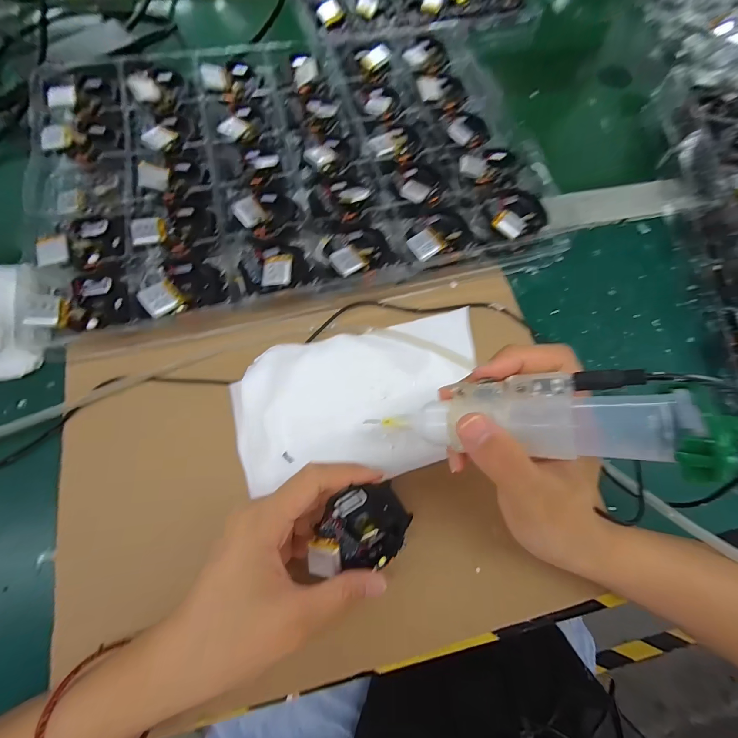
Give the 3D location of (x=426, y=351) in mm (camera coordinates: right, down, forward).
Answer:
(48, -15, 276)

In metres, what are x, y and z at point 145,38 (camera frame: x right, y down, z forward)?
(-0.253, -0.376, 0.379)

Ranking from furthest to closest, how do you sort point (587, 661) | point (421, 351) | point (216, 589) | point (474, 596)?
1. point (587, 661)
2. point (421, 351)
3. point (474, 596)
4. point (216, 589)

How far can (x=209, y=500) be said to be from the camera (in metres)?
0.34

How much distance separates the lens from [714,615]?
0.19 meters

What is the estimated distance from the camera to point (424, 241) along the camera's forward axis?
0.27 m

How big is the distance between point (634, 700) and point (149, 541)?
3.779 ft

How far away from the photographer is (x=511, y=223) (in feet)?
0.89

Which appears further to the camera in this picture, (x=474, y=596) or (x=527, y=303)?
(x=527, y=303)

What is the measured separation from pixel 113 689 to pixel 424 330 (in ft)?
0.91

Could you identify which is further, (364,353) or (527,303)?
(527,303)

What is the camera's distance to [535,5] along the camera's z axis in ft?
1.44

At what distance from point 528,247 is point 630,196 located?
13.9cm

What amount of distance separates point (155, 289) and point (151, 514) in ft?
0.63

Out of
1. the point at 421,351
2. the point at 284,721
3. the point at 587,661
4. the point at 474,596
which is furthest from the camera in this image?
the point at 587,661

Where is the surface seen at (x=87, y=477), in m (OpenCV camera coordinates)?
(-0.210, 0.081, 0.249)

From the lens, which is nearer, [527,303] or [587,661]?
[527,303]

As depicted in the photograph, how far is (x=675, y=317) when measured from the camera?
11.92 inches

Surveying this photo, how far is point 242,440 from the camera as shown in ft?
0.78

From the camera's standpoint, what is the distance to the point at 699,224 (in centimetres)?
31.8

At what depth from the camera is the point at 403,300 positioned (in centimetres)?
29.1

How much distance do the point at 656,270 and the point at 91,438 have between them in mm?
506

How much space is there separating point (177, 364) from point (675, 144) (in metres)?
0.53
